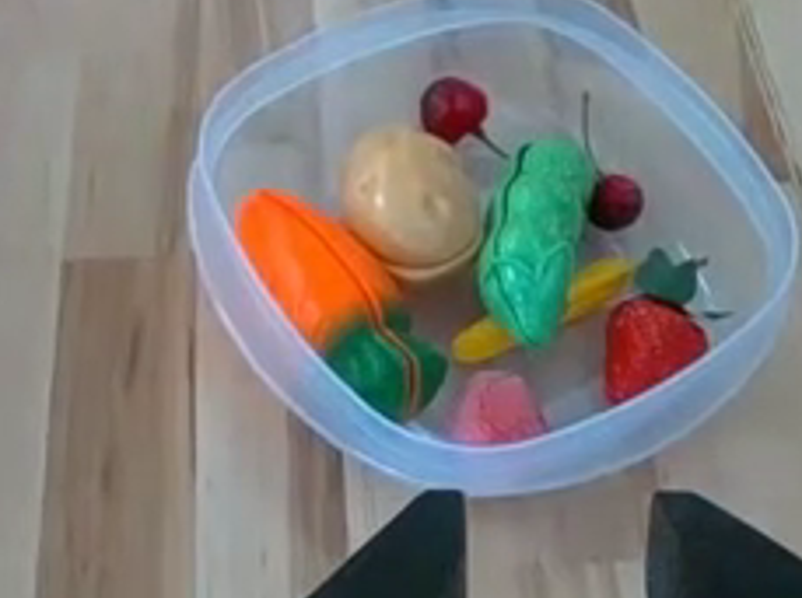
[request] Splitting the image down the middle, would the left piece hold more or less of the green cucumber than the right piece? Answer in JSON.
[reply] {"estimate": "less"}
[request] Which side of the orange carrot is the green cucumber on, left or right? Answer in JSON.
[reply] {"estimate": "right"}
